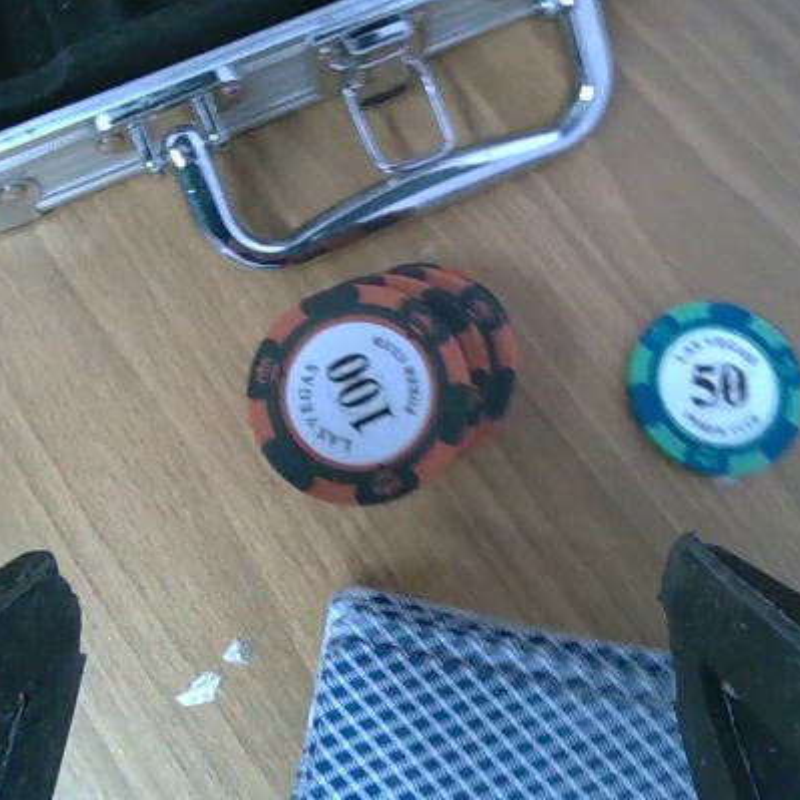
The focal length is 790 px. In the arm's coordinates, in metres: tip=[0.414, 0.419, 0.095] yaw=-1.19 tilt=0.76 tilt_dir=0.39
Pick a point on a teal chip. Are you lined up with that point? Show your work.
Teal chip: pixel (714, 373)
Where the gripper would land, going straight down: (374, 583)
Offset right in the picture: about 0.077 m
Offset up in the picture: about 0.045 m
Picture right, in the arm's axes = (cos(yaw), sin(yaw)) = (cos(-1.19), sin(-1.19)) = (0.372, -0.928)
Picture up, in the arm's axes = (-sin(yaw), cos(yaw)) = (0.928, 0.372)
Move = offset right * picture right + offset up * picture up = 0.077 * (0.372, -0.928) + 0.045 * (0.928, 0.372) = (0.070, -0.055) m
New position = tip + move = (0.414, 0.419) + (0.070, -0.055) = (0.484, 0.364) m
Distance to move = sqrt(0.070^2 + (-0.055)^2) = 0.089 m
Lined up (within 0.02 m)? 0.089 >= 0.02, so no
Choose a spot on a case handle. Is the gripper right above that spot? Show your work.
Case handle: pixel (438, 179)
Where the gripper would land, going straight down: (374, 583)
Offset right in the picture: about 0.015 m
Offset up in the picture: about 0.089 m
Picture right, in the arm's axes = (cos(yaw), sin(yaw)) = (cos(-1.19), sin(-1.19)) = (0.372, -0.928)
Picture up, in the arm's axes = (-sin(yaw), cos(yaw)) = (0.928, 0.372)
Move = offset right * picture right + offset up * picture up = 0.015 * (0.372, -0.928) + 0.089 * (0.928, 0.372) = (0.088, 0.019) m
New position = tip + move = (0.414, 0.419) + (0.088, 0.019) = (0.502, 0.438) m
Distance to move = sqrt(0.088^2 + 0.019^2) = 0.090 m
Lined up (within 0.02 m)? 0.090 >= 0.02, so no
